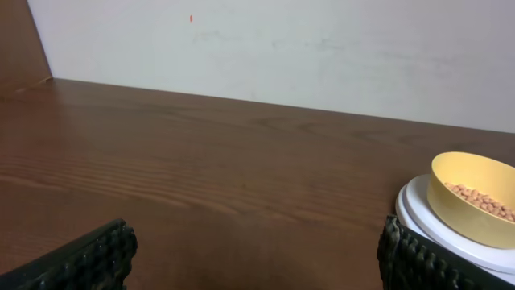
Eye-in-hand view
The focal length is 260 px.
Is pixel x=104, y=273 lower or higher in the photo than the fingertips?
lower
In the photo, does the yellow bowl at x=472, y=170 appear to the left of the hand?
no
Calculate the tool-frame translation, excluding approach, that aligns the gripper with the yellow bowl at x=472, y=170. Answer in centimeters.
26.5 cm to the right, then 9.7 cm down
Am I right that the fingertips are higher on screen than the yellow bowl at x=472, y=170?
no
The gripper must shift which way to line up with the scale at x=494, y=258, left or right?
right
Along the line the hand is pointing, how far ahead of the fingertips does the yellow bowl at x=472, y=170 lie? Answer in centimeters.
20.4 cm
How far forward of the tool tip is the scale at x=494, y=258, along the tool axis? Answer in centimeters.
10.8 cm
